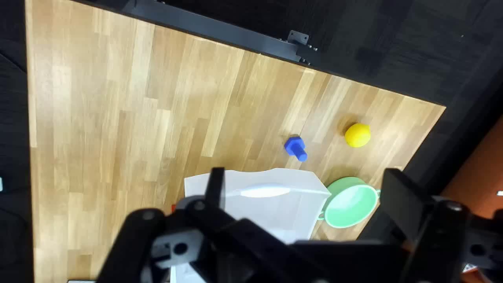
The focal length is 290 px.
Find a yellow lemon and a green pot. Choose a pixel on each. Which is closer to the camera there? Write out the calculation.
Yellow lemon: pixel (357, 135), depth ~ 67.2 cm
Green pot: pixel (351, 201), depth ~ 85.3 cm
Compare the depths: 67.2 < 85.3
Closer to the camera: yellow lemon
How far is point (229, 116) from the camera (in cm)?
61.1
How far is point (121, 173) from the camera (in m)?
0.620
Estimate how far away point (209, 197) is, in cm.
12.6
